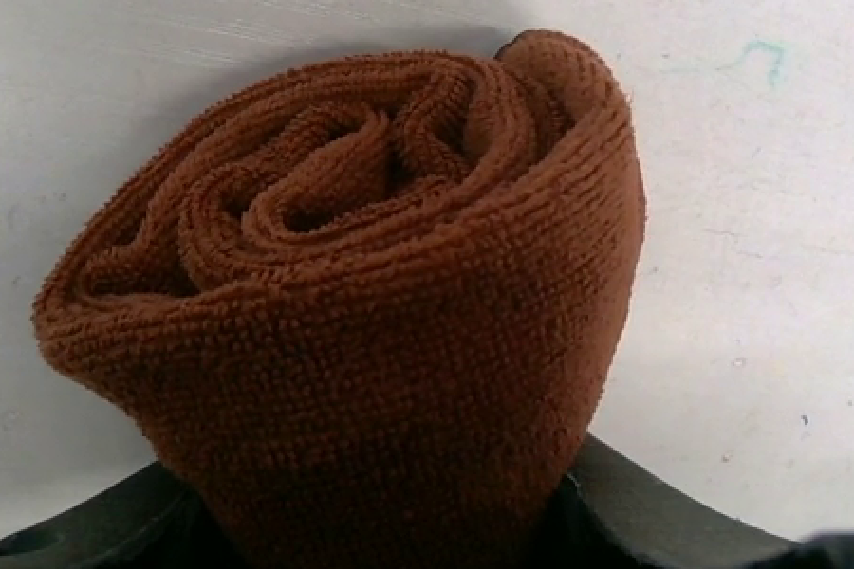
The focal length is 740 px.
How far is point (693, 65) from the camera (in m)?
0.157
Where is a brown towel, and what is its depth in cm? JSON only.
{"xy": [352, 300], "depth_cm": 7.5}
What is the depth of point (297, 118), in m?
0.107
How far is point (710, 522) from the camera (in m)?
0.077
